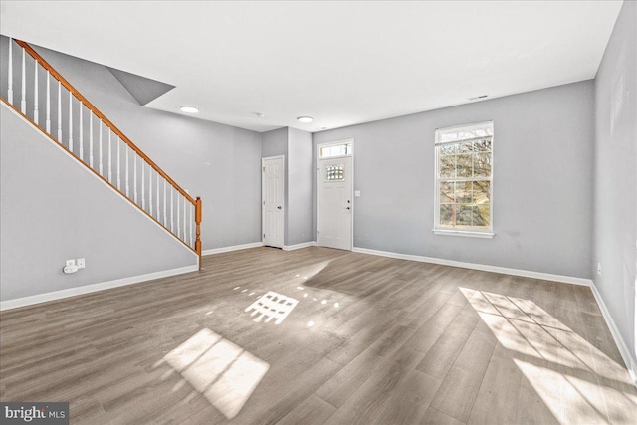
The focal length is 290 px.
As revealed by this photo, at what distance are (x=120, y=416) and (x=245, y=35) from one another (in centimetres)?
311

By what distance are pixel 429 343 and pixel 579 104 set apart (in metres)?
3.92

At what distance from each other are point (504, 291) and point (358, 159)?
11.9ft

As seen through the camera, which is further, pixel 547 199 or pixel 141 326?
pixel 547 199

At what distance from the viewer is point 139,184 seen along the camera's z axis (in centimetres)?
507

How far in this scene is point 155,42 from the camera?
2959mm

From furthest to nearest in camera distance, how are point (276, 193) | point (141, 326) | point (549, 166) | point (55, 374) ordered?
point (276, 193)
point (549, 166)
point (141, 326)
point (55, 374)

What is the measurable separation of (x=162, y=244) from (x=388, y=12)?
4.08 metres

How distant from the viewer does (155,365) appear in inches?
78.8

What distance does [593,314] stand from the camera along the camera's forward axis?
9.59 feet

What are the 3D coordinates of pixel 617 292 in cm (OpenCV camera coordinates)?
(252, 67, 244)

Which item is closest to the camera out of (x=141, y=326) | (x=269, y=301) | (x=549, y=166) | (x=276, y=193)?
(x=141, y=326)

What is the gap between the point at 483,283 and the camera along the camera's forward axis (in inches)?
156

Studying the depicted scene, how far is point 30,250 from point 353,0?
4134mm

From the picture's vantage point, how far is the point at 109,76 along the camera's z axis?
476cm

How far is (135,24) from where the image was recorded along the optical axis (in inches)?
105

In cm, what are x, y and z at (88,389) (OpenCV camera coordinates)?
(-139, 107, 175)

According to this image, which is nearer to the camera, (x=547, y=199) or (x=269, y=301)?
(x=269, y=301)

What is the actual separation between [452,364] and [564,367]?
0.78 metres

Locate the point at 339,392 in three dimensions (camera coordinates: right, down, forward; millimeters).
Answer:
(128, 1076, 1730)

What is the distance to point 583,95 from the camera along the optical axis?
3844mm

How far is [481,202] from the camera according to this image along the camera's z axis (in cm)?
473

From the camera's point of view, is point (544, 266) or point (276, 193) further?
point (276, 193)
